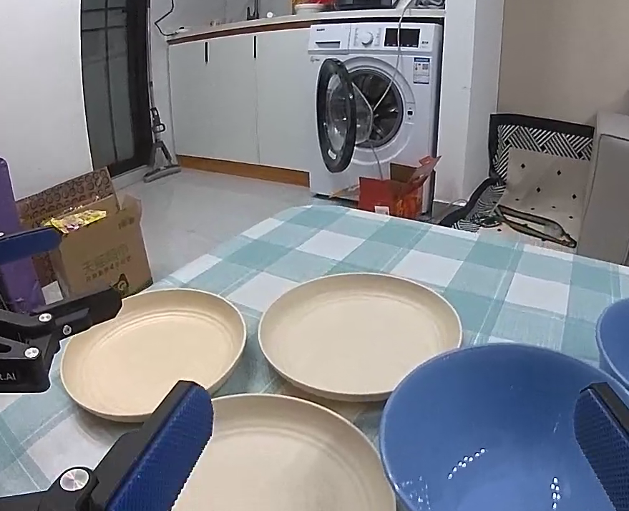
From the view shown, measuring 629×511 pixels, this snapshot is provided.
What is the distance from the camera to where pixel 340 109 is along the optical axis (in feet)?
6.07

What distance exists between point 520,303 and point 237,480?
1.217 ft

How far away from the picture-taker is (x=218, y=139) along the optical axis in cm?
258.2

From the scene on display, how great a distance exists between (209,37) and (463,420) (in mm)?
2579

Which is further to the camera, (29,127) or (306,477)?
(29,127)

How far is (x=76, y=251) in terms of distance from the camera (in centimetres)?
120.5

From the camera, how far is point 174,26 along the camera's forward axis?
2514 mm

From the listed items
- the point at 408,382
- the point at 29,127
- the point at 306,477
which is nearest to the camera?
the point at 408,382

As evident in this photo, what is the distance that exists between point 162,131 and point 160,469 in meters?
2.90

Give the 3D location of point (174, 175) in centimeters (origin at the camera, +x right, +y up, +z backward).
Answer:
(-91.3, 50.8, -271.5)

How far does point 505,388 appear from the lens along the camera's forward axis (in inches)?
10.99

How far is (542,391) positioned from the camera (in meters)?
0.27

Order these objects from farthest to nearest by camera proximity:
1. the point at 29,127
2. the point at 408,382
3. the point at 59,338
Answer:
the point at 29,127
the point at 408,382
the point at 59,338

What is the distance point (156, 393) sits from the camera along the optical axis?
377mm

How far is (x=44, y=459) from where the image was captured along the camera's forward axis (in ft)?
0.99

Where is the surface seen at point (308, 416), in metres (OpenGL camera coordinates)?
(-0.008, -0.123, -0.324)

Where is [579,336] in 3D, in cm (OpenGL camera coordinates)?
(28.3, -8.9, -40.7)

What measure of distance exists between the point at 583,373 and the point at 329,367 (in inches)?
8.95

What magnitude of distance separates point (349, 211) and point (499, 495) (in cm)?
56.9

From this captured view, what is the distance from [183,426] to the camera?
97 millimetres

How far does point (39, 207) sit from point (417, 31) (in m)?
1.66

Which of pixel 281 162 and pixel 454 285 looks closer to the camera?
pixel 454 285

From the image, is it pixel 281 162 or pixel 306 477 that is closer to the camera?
pixel 306 477
